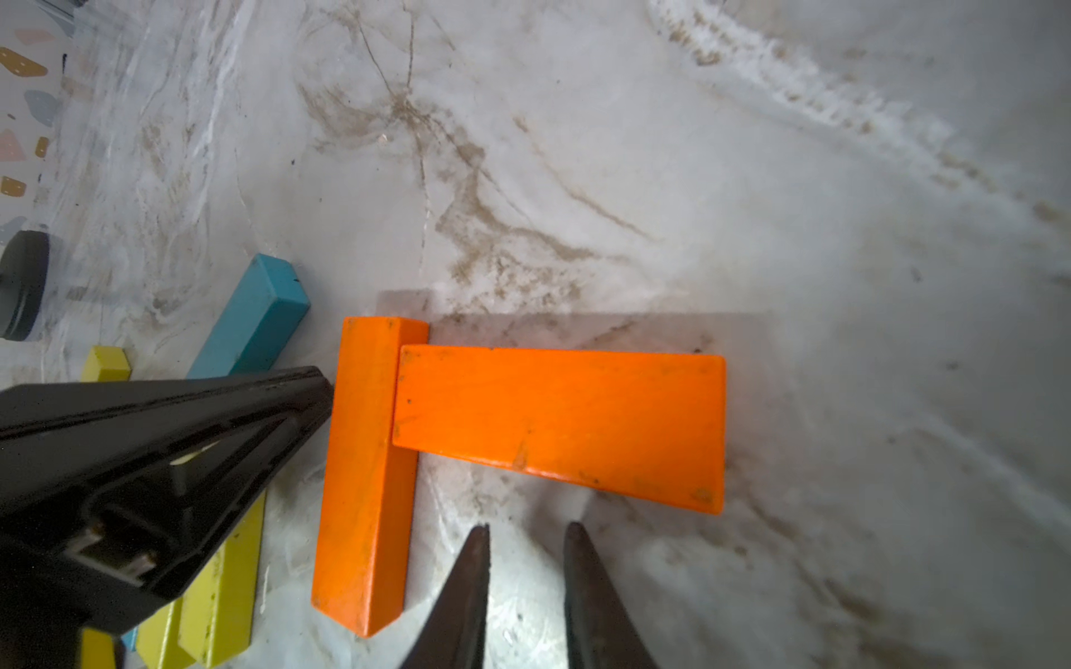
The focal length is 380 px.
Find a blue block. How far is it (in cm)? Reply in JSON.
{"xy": [265, 310], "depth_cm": 15.5}
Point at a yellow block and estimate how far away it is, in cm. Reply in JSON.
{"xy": [221, 593], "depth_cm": 14.9}
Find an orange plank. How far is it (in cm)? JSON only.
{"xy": [608, 421], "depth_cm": 8.3}
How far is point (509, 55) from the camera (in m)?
0.13
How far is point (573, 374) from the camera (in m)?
0.09
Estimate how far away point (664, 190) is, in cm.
9.7
